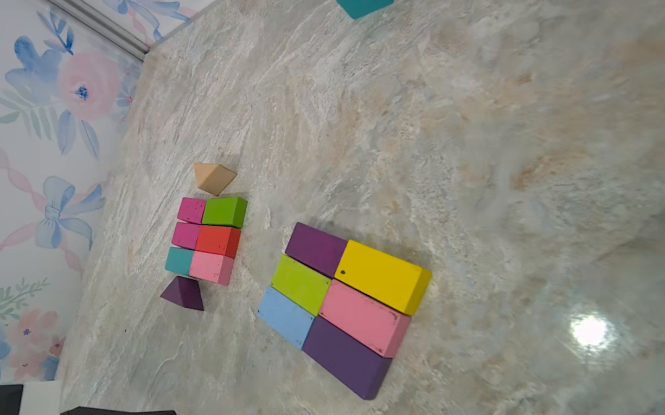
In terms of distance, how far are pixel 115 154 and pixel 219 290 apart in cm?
56.8

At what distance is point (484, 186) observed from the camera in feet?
0.856

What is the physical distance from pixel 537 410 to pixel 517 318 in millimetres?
44

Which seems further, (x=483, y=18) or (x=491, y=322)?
(x=483, y=18)

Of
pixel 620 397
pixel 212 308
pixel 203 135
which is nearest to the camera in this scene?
pixel 620 397

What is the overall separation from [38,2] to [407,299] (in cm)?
86.2

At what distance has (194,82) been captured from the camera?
56.7cm

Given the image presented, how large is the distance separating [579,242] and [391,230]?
106 millimetres

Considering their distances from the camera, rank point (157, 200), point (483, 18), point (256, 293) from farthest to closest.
point (157, 200)
point (256, 293)
point (483, 18)

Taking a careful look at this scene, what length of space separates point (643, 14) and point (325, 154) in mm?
205

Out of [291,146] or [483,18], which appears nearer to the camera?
[483,18]

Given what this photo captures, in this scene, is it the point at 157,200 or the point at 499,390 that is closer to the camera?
the point at 499,390

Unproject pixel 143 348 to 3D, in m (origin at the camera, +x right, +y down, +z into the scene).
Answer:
(-0.257, 0.179, 0.440)

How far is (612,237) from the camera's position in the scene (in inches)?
8.57

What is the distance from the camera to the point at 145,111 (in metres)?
0.673

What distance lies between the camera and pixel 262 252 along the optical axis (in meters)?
0.361

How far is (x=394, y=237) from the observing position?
28.5cm

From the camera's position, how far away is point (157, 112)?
24.84 inches

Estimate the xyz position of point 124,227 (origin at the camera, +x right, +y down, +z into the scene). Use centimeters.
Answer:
(-37.0, 3.2, 58.5)

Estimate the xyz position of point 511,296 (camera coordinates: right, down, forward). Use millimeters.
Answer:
(98, 49, 232)

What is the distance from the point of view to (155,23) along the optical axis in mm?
712

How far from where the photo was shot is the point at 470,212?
0.260 m

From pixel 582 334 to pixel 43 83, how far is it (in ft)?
2.894
